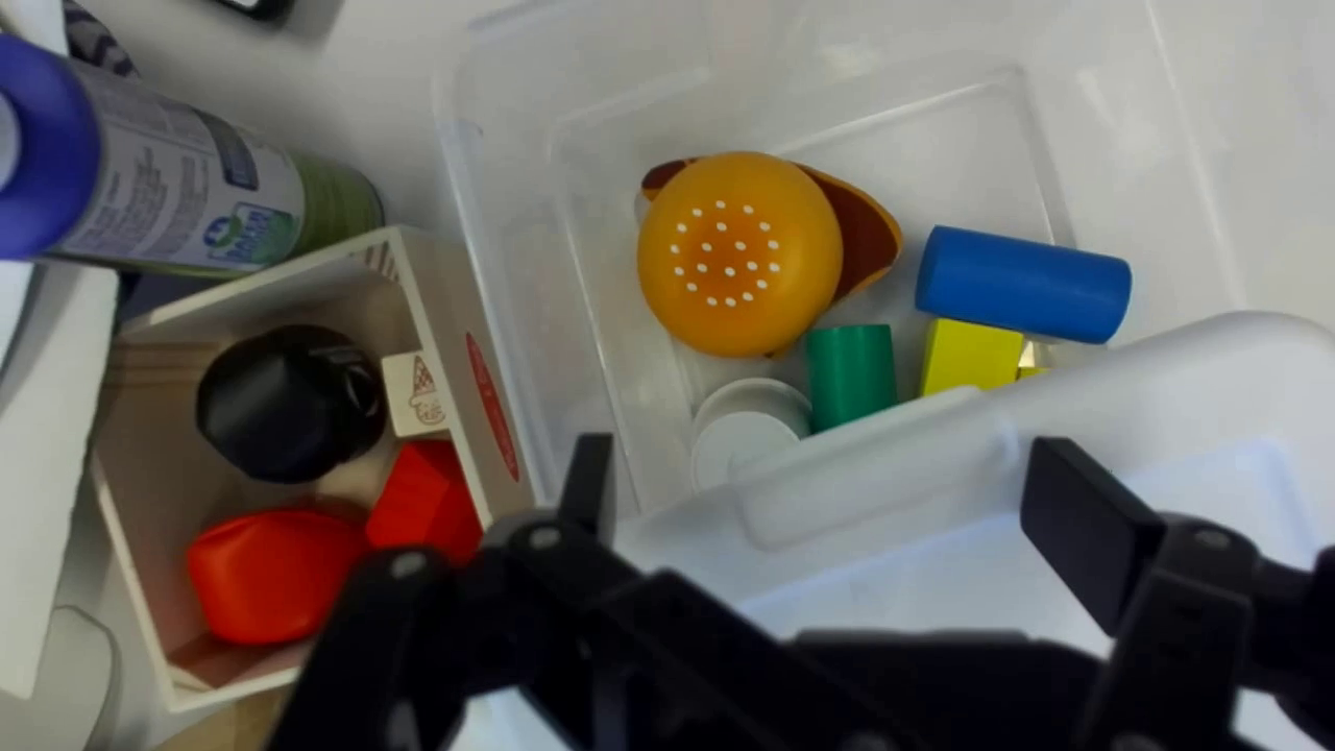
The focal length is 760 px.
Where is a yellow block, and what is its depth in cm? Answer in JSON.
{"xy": [970, 354], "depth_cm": 25.8}
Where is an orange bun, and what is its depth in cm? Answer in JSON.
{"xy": [734, 255], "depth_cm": 25.3}
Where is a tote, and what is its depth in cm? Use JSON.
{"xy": [490, 209], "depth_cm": 19.9}
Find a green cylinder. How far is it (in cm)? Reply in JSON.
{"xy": [851, 377], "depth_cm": 25.0}
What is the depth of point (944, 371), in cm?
26.0
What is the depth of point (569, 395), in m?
0.22
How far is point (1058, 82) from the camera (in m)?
0.27
